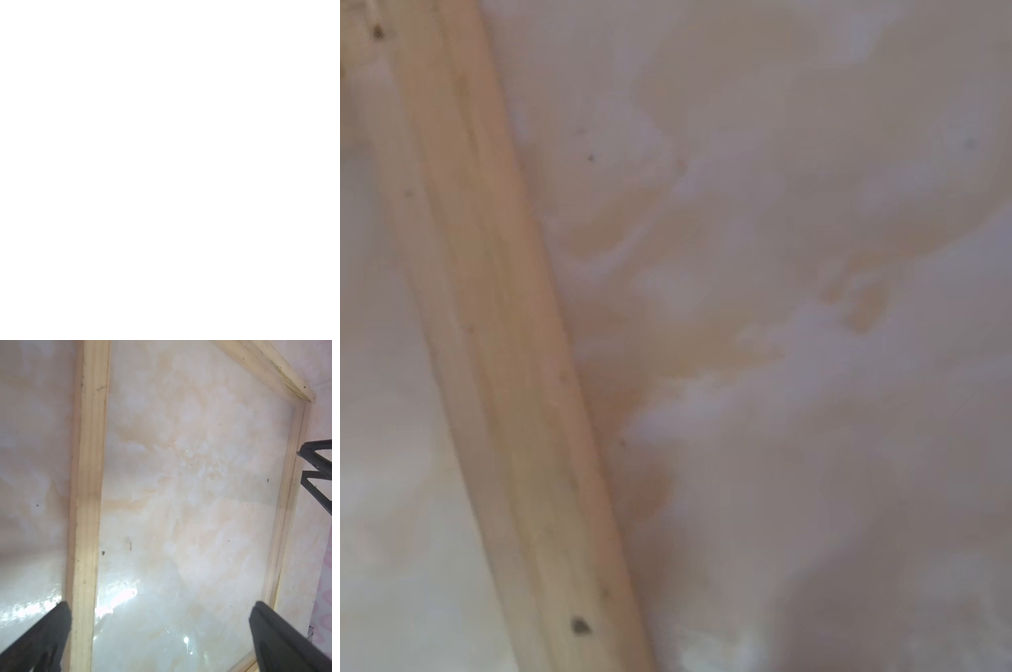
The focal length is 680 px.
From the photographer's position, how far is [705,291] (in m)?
0.103

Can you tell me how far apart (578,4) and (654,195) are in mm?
27

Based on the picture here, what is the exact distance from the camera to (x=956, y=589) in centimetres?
11.0

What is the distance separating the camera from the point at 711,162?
100 millimetres

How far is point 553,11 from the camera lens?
0.096 metres

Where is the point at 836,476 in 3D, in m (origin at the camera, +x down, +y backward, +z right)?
(0.019, -0.108, 0.021)

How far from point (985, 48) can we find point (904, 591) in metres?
0.067

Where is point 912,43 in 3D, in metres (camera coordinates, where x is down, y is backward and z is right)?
(-0.034, -0.098, 0.027)

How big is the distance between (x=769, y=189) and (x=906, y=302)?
2.2 cm

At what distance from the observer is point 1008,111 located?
0.100 m

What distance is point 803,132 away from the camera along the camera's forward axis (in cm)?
10.0

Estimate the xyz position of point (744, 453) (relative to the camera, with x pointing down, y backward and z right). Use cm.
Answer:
(1.6, -10.7, 0.9)

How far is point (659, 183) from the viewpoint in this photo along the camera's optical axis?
3.96 inches

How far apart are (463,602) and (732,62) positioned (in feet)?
0.290

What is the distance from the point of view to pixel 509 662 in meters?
0.113

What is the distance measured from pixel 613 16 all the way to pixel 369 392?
0.065 m

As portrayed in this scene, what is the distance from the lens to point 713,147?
3.93 inches
